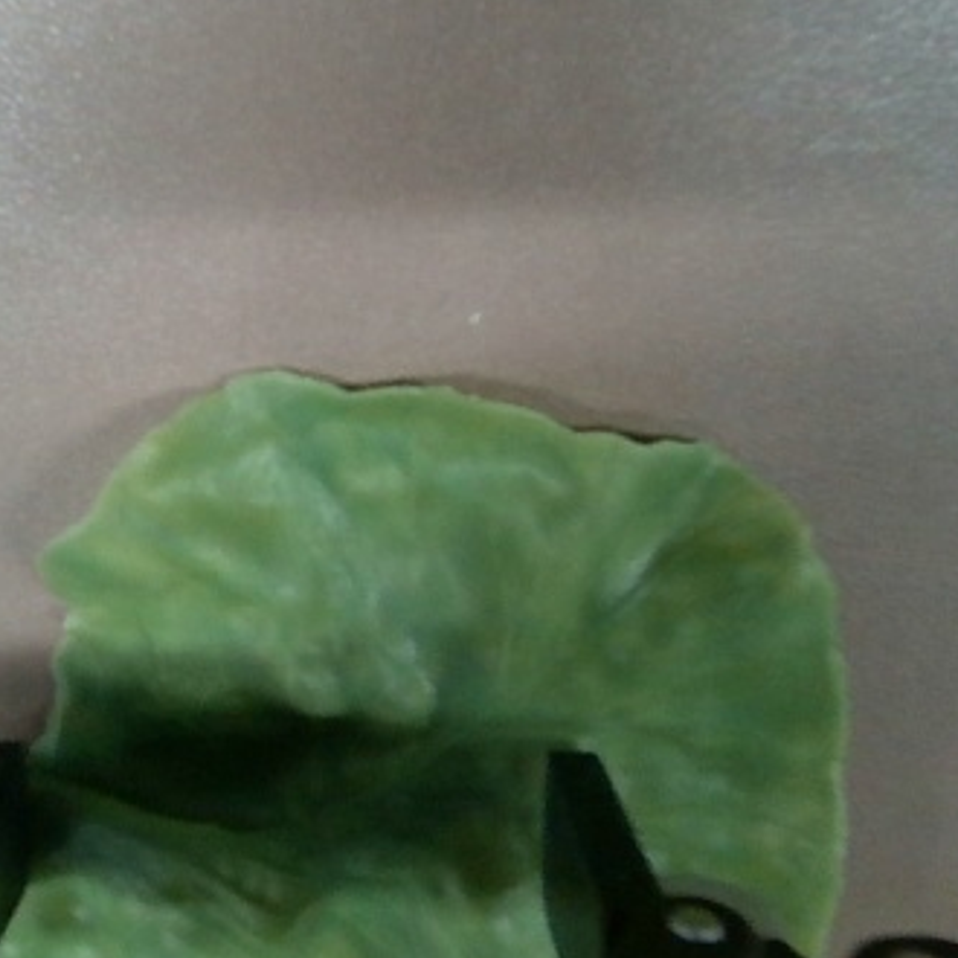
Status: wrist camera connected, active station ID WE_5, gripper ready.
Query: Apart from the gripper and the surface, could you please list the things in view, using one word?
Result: Leaf
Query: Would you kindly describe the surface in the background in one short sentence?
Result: It is a plain, smooth, greyish-brown surface with a slight sheen.
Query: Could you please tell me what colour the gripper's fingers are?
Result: Black or very dark
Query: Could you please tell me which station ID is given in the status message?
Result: The active station ID is WE_5.
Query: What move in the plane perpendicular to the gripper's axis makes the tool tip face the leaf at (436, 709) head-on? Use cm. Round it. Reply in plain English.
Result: 2 cm right and 2 cm up should do it.
